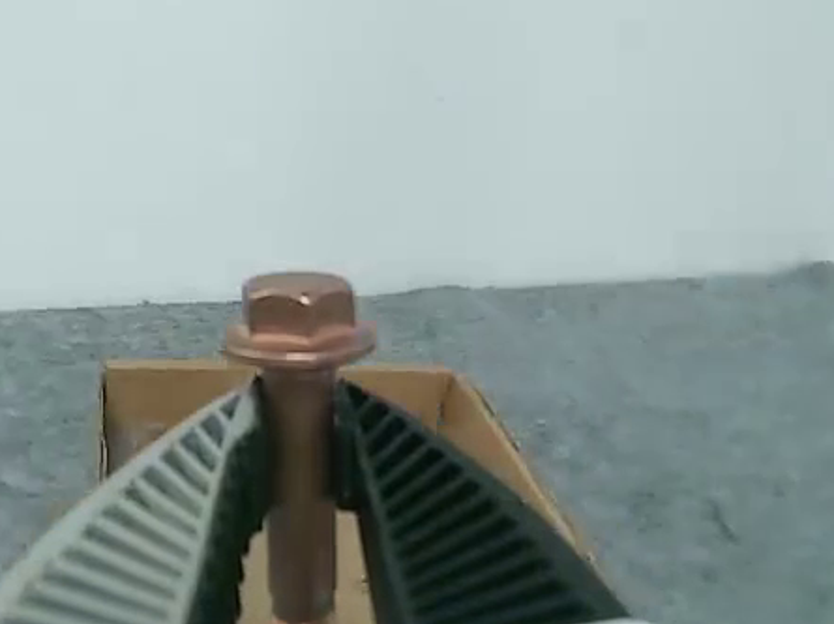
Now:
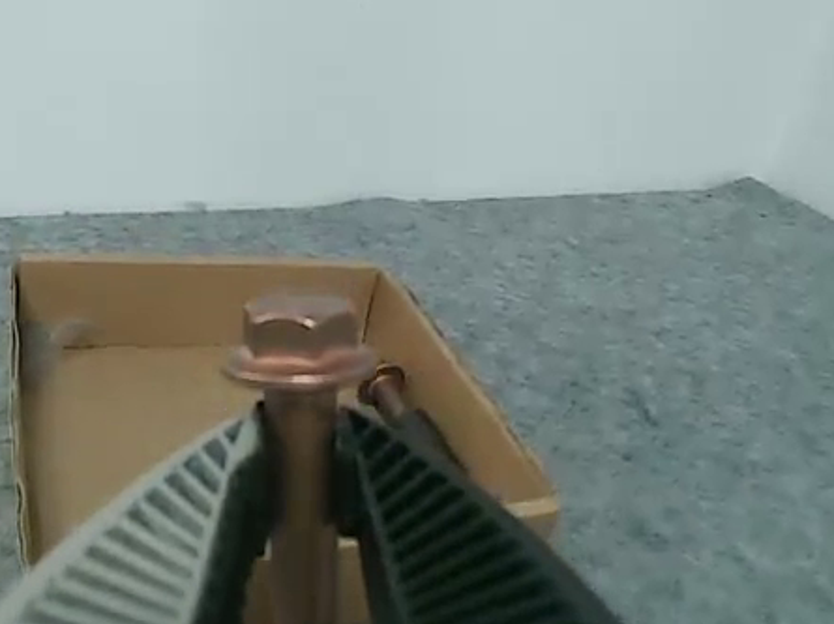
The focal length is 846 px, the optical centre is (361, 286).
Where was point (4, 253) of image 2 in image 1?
[85, 346]
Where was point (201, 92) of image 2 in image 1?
[275, 187]
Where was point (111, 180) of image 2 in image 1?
[187, 270]
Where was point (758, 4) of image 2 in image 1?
[831, 91]
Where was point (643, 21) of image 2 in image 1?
[714, 110]
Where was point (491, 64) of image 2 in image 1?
[559, 154]
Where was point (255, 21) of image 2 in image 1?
[329, 120]
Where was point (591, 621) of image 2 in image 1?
on the gripper
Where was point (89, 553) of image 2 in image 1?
on the gripper
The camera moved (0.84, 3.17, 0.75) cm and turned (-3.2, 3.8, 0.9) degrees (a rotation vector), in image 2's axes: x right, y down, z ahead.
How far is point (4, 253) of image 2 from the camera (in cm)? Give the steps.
Match in image 1: (85, 346)
Lens distortion: small
Corrected for the turn = (85, 346) rotated by (3.2, -3.8, -0.9) degrees = (23, 304)
Parallax in y = 304 - 253 = 51 px
Pixels from centre = 304 - 286 = 18 px
Depth = (focal length × move down - pixels from centre × move ahead) / parallax = (846 × 3.17 - 18 × 0.75) / 51 = (2681.82 - 13.5) / 51 = 2668.32 / 51 = 52.3 cm
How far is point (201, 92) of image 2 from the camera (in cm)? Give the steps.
Match in image 1: (275, 187)
Lens distortion: small
Corrected for the turn = (275, 187) rotated by (3.2, -3.8, -0.9) degrees = (215, 139)
Parallax in y = 139 - 92 = 47 px
Pixels from centre = 139 - 286 = -147 px
Depth = (focal length × move down - pixels from centre × move ahead) / parallax = (846 × 3.17 - (-147) × 0.75) / 47 = (2681.82 - (-110.25)) / 47 = 2792.07 / 47 = 59.4 cm
